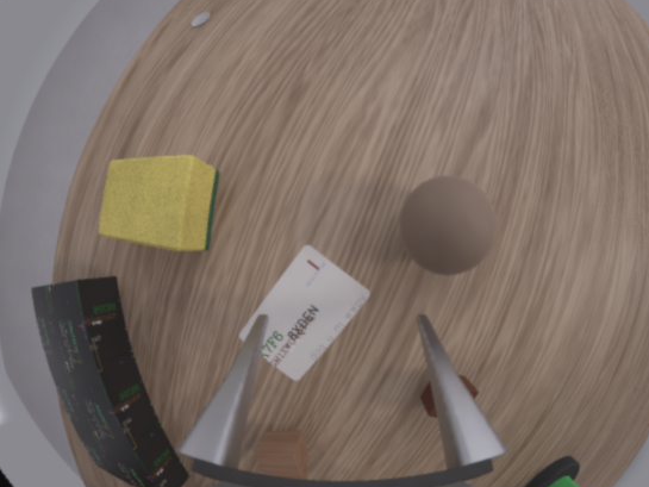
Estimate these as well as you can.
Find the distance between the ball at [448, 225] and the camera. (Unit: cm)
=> 11 centimeters
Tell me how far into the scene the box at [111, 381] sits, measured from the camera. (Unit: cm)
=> 15 centimeters
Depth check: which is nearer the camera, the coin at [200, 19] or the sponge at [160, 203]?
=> The sponge
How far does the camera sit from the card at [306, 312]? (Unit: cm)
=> 17 centimeters
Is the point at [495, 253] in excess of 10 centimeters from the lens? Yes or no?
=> Yes
